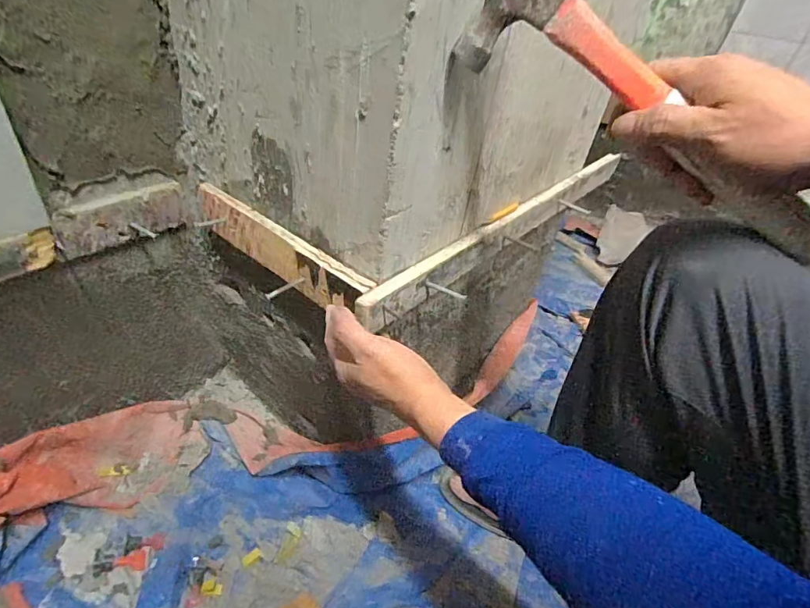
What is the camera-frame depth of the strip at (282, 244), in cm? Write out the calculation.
Edge pixels: (198, 194), (365, 295)
Real span across the line of sight ≈ 21.9 cm
Span in pixels = sqrt((365 - 198)^2 + (295 - 194)^2) = 195 px
Focal length ≈ 450 px
Distance from the camera = focal length * real span / span in pixels = 450 * 21.9 / 195 = 50.5 cm
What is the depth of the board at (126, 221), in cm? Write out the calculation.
Edge pixels: (52, 233), (184, 195)
Real span across the line of sight ≈ 16.3 cm
Span in pixels = sqrt((184 - 52)^2 + (233 - 195)^2) = 137 px
Distance from the camera = focal length * real span / span in pixels = 450 * 16.3 / 137 = 53.5 cm
